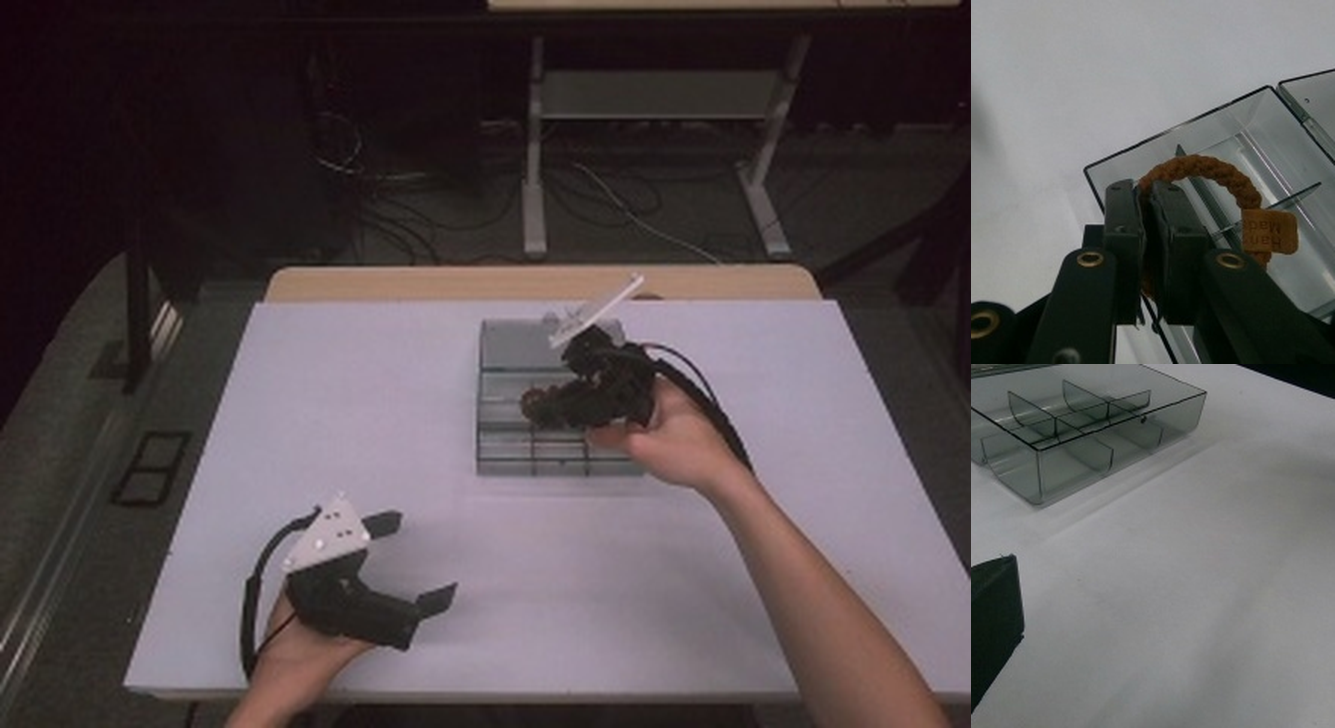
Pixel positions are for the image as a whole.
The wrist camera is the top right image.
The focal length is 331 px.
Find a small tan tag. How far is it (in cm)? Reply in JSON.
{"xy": [1271, 231], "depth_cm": 8.6}
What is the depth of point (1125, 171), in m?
0.206
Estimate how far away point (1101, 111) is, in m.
0.259
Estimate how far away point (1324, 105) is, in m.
0.235
